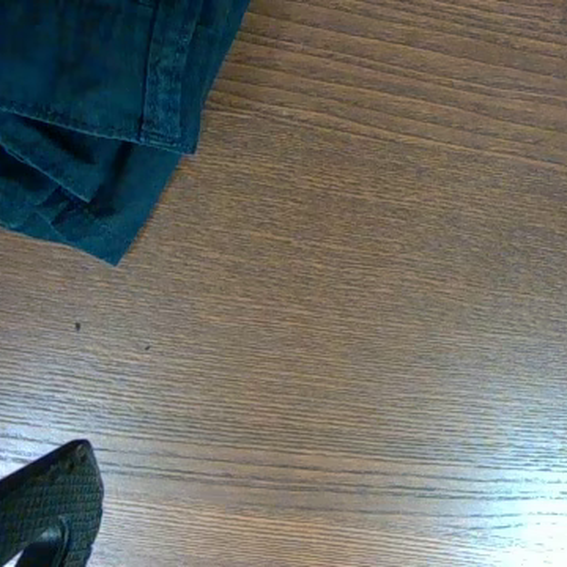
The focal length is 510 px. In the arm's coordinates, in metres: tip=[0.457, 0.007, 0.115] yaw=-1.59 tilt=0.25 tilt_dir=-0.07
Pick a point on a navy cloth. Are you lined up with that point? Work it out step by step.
Navy cloth: pixel (27, 100)
Going straight down, the gripper lands at: (346, 305)
Error right in the image ≈ -0.101 m
Error up in the image ≈ 0.076 m
Image right, in the arm's axes = (cos(yaw), sin(yaw)) = (cos(-1.59), sin(-1.59)) = (-0.019, -1.000)
Image up, in the arm's axes = (-sin(yaw), cos(yaw)) = (1.000, -0.019)
Move = error right · image right + error up · image up = -0.101 · (-0.019, -1.000) + 0.076 · (1.000, -0.019) = (0.078, 0.100) m
Goal = tip + move = (0.457, 0.007) + (0.078, 0.100) = (0.535, 0.107) m
Length of the move = √(0.078² + 0.100²) = 0.127 m
Lined up (within 0.02 m)? 0.127 ≥ 0.02, so no
